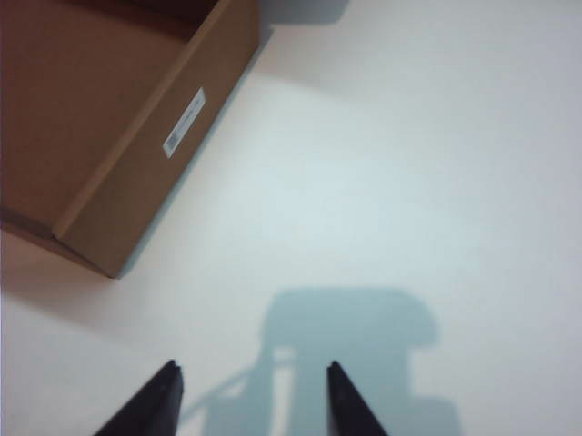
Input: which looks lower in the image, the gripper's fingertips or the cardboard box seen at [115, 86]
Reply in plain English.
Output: In the image, the gripper's fingertips appear lower than the cardboard box seen at [115, 86].
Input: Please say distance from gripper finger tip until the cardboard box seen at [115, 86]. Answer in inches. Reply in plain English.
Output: The separation between the fingertips and the cardboard box seen at [115, 86] measures 9.5 inches.
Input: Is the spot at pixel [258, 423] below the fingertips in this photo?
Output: Yes.
